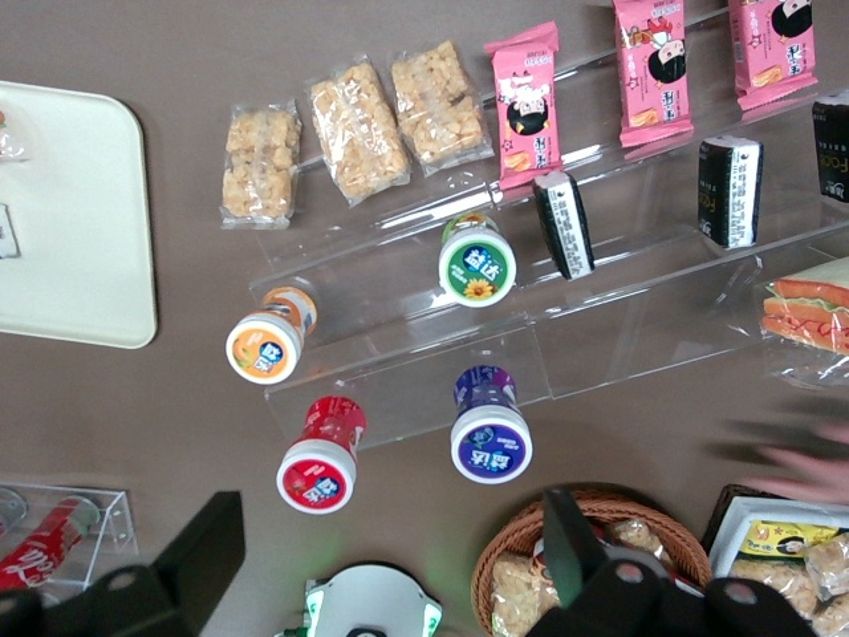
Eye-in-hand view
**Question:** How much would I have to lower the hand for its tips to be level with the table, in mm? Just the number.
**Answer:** 397

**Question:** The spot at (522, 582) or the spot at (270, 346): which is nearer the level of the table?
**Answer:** spot at (522, 582)

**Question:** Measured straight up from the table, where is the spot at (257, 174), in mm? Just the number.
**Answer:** 51

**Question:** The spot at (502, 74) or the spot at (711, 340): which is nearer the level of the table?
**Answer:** spot at (711, 340)

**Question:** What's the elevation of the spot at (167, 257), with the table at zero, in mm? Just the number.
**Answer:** 0

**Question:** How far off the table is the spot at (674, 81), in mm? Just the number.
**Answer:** 67

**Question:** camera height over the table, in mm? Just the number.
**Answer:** 521

